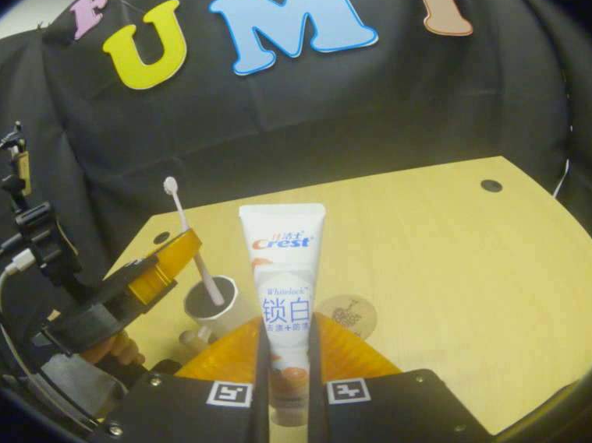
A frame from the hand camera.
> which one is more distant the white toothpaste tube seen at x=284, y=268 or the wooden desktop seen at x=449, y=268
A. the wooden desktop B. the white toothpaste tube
A
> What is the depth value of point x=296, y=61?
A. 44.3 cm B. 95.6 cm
A
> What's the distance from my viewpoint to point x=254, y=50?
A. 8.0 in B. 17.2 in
B
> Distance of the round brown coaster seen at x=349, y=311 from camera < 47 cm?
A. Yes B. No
A
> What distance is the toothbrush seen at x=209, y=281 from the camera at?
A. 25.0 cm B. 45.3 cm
A
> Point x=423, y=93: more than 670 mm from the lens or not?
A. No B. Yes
A
